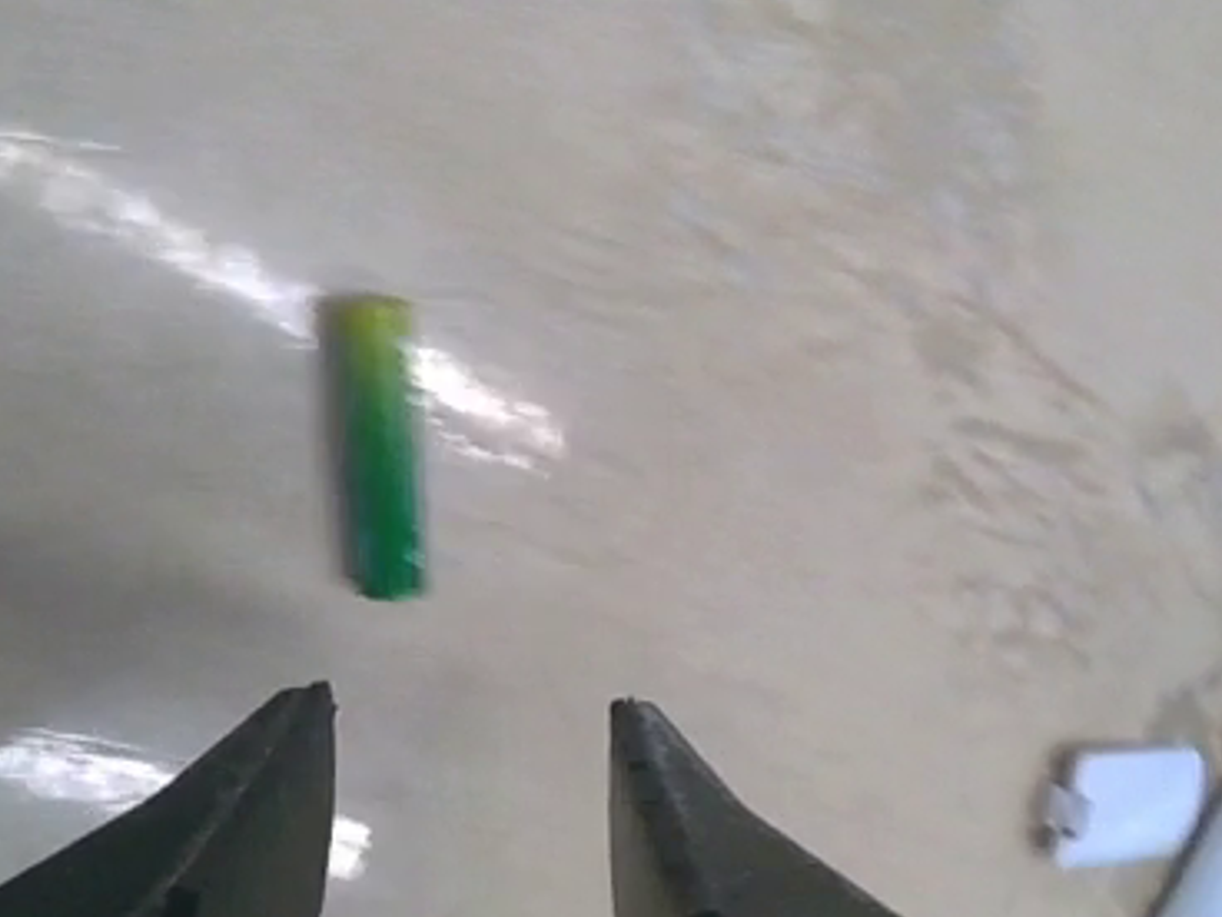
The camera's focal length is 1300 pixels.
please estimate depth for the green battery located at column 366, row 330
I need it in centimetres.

The green battery located at column 366, row 330 sits about 18.5 centimetres away.

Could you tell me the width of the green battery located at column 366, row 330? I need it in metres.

I'd estimate 0.013 metres.

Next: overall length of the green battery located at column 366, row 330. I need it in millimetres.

My estimate is 44 millimetres.

